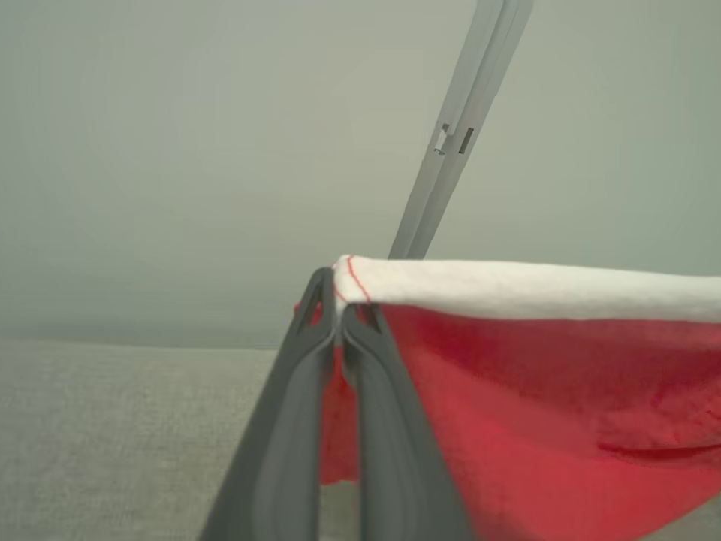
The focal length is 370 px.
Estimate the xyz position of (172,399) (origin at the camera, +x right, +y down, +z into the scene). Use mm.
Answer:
(-121, 83, 227)

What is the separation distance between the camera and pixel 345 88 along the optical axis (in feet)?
1.311

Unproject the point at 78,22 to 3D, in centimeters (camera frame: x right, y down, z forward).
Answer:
(-27.0, -24.0, 31.1)

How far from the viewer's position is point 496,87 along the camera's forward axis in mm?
443

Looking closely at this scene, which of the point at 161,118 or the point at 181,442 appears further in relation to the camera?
the point at 161,118

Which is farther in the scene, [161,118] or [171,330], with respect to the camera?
[171,330]

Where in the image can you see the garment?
(559, 406)

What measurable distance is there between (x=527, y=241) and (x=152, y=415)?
0.553m

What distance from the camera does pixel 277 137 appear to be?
1.356 ft

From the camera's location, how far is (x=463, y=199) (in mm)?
526

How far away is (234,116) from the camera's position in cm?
39.1

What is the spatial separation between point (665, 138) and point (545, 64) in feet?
0.756

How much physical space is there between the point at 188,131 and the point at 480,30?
1.112 feet

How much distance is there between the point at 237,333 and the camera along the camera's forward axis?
560mm

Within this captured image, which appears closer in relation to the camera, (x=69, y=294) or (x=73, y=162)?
(x=73, y=162)

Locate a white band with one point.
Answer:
(559,289)

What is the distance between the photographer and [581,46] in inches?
17.32

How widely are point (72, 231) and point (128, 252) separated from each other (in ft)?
0.226

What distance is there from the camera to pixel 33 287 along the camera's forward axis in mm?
448
